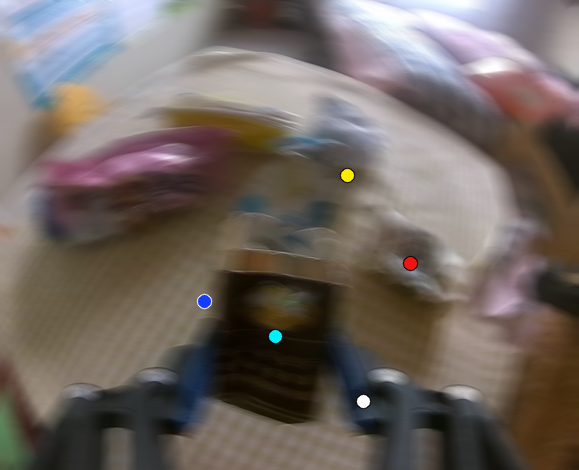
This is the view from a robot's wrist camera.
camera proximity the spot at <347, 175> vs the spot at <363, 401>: spot at <363, 401>
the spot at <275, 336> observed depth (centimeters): 9.8
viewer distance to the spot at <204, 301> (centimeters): 17.1
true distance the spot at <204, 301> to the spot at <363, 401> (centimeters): 13.3
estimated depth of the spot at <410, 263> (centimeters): 18.1
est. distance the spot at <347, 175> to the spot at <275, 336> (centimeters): 19.3
